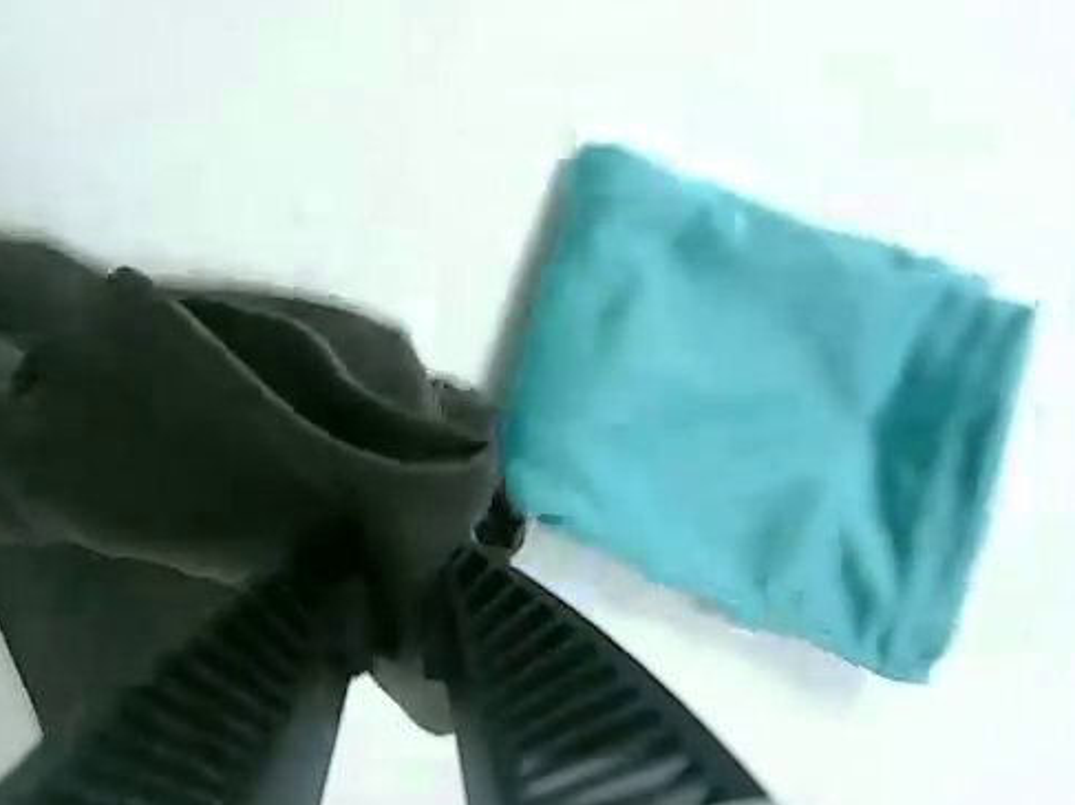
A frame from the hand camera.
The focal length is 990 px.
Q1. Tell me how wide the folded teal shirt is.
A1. The folded teal shirt: about 16.5 cm.

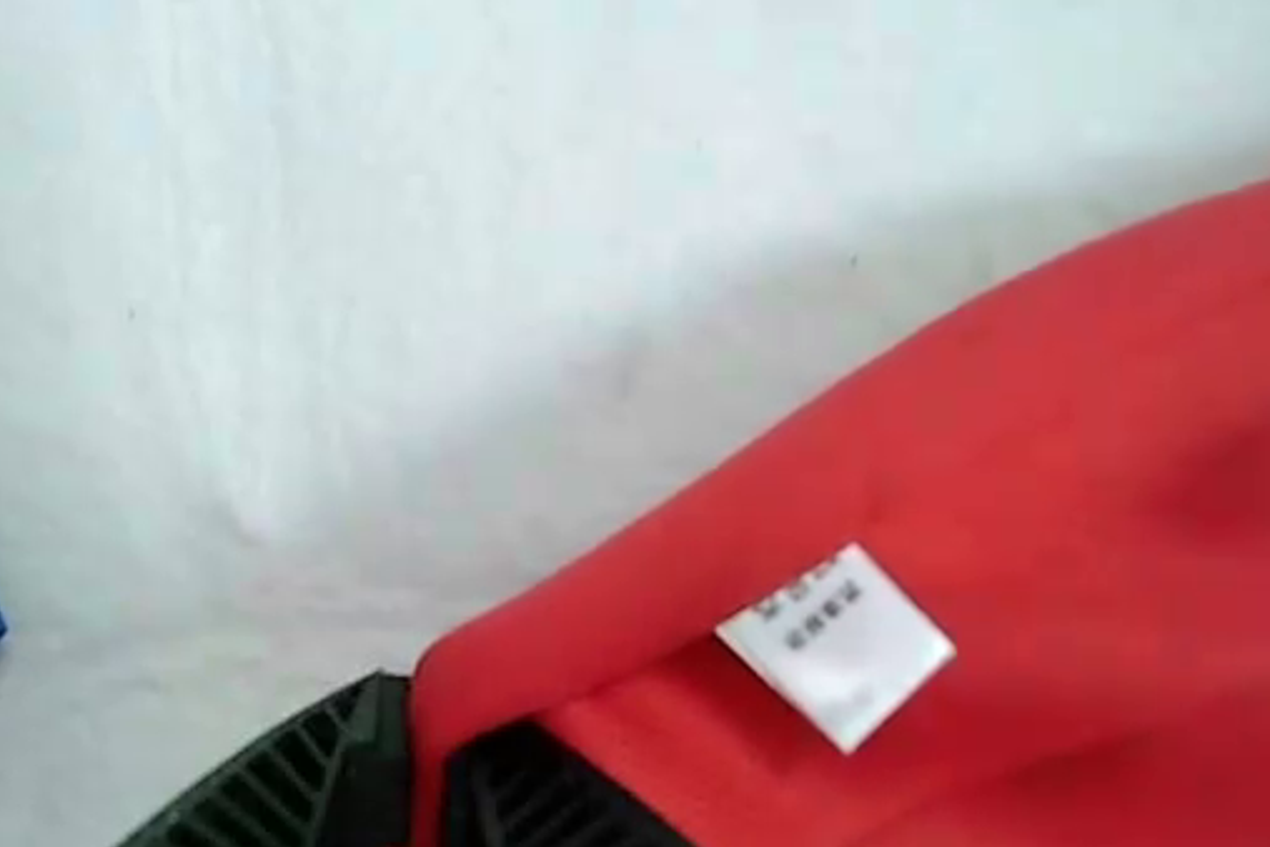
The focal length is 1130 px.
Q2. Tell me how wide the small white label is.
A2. The small white label: about 1.9 cm.

